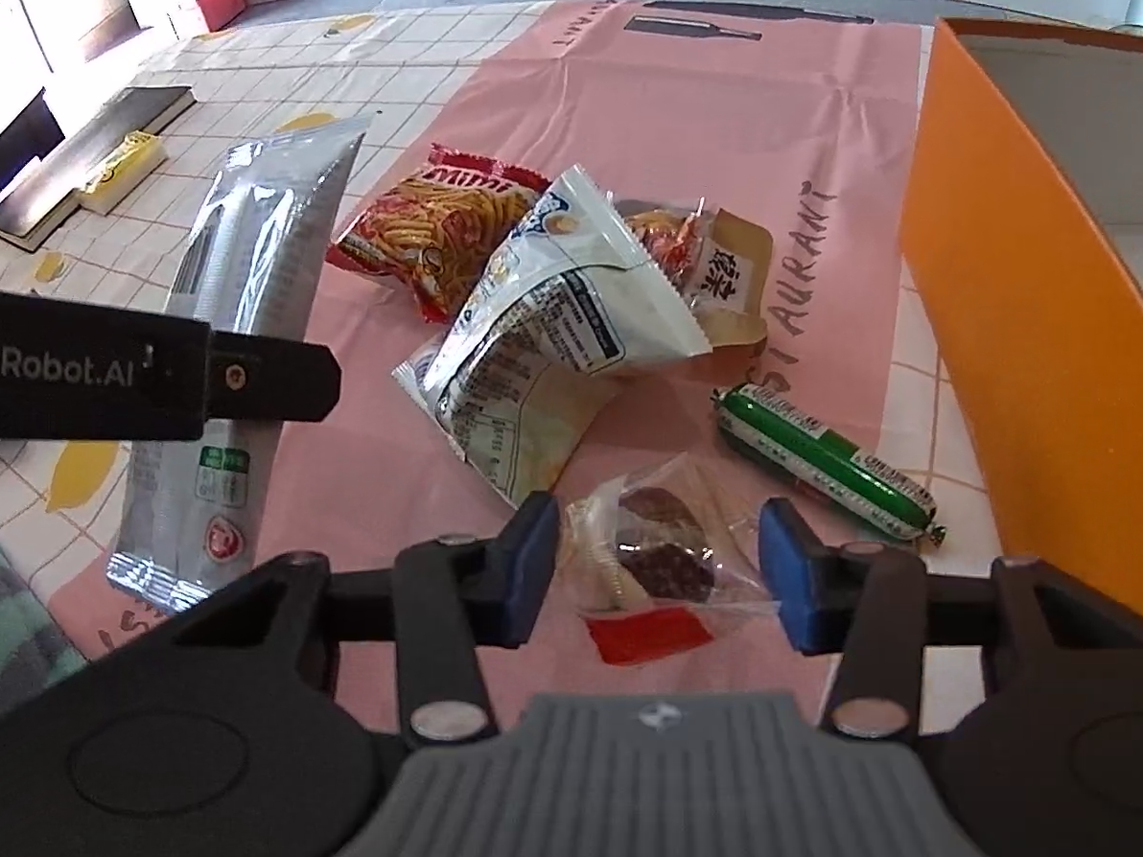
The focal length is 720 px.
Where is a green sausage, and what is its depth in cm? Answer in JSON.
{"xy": [825, 453], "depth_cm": 23.1}
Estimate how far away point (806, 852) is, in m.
0.040
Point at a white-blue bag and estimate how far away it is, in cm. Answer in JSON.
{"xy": [556, 311], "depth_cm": 23.2}
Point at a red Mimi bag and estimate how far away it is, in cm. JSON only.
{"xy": [432, 234], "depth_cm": 28.4}
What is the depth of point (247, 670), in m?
0.057
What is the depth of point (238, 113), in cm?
46.9
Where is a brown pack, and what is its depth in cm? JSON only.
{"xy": [729, 274], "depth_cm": 30.7}
